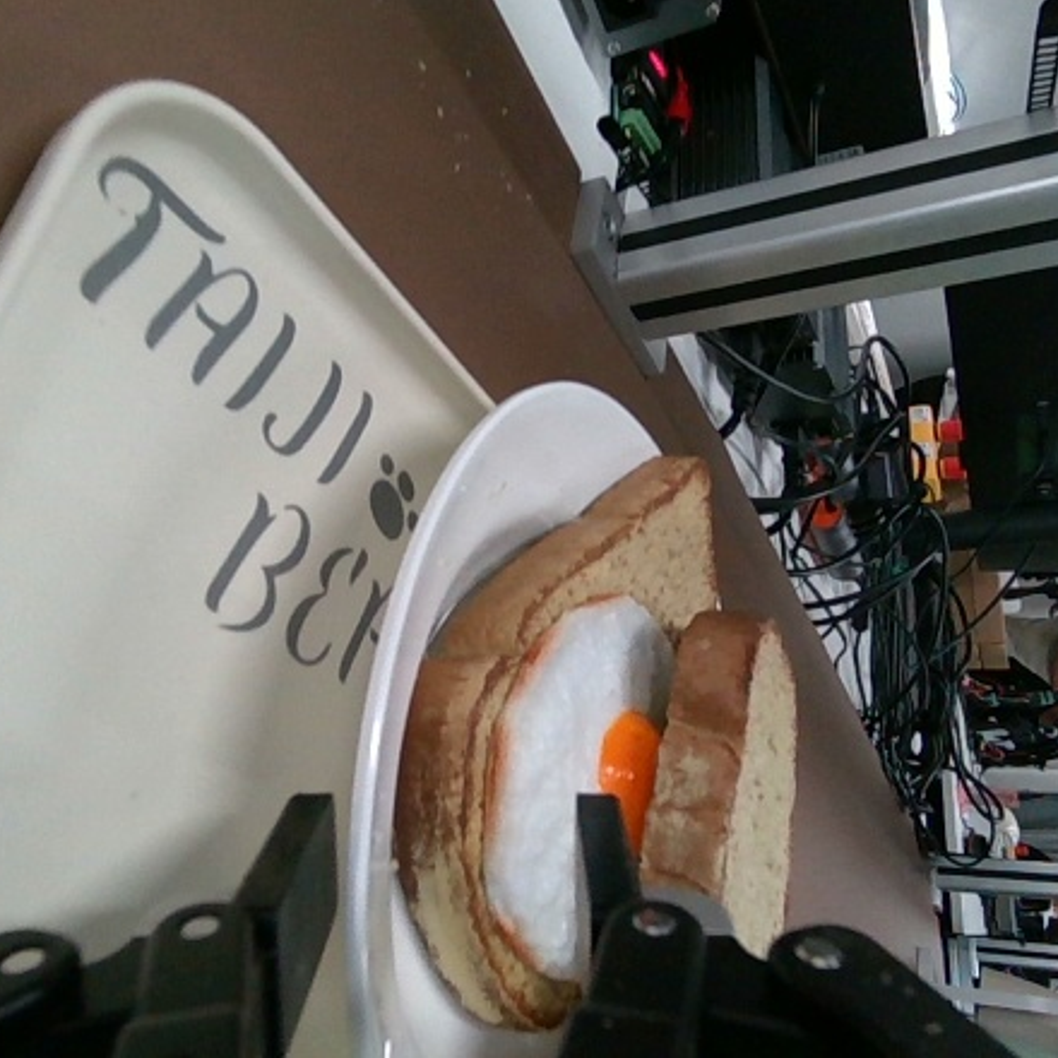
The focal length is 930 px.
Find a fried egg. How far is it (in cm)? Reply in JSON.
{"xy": [597, 667], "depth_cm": 22.4}
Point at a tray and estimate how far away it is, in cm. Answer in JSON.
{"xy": [80, 638], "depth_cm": 14.4}
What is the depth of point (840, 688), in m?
0.765
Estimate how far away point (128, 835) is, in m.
0.147
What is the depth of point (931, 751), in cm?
111.4
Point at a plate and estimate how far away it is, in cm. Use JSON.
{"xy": [544, 455], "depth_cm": 23.7}
